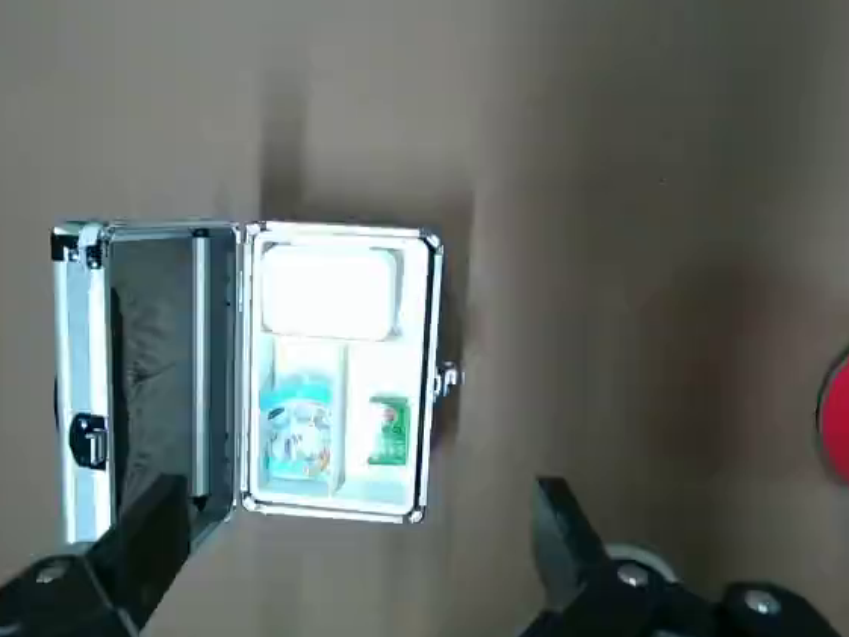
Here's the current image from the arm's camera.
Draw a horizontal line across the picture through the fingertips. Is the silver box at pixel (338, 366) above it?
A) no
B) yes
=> B) yes
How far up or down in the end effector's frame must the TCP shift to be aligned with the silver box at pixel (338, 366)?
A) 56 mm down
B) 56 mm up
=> A) 56 mm down
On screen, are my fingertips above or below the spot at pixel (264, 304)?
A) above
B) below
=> B) below
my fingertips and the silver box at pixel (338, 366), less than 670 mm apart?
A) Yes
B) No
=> A) Yes
